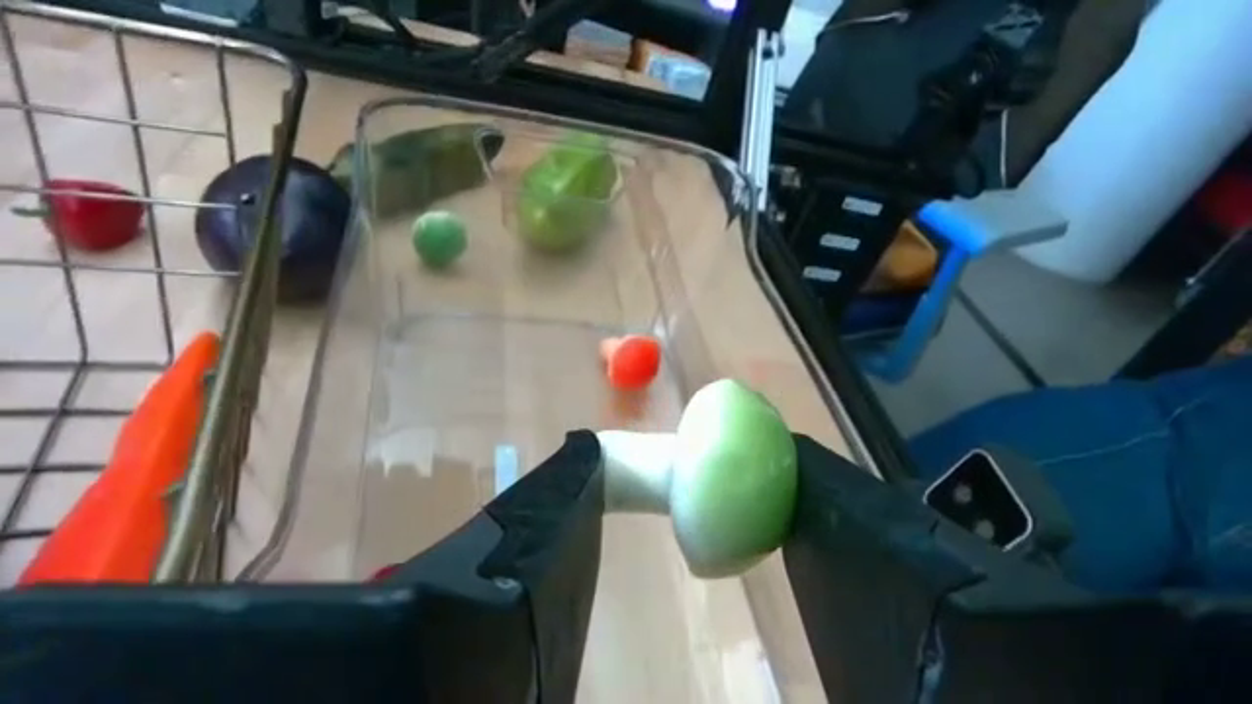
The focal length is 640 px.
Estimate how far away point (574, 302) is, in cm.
37.2
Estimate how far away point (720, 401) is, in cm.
9.8
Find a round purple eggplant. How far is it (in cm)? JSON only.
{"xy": [315, 204], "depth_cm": 29.0}
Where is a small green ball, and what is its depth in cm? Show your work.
Pixel: (437, 227)
Opposite edges: (440, 212), (440, 266)
Size in pixels = 266 − 212 = 54 px
Physical size ≈ 3.0 cm
Distance = focal length × physical size ÷ size in pixels = 640 × 3.0 ÷ 54 = 35.6 cm
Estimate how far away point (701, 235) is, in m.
0.47
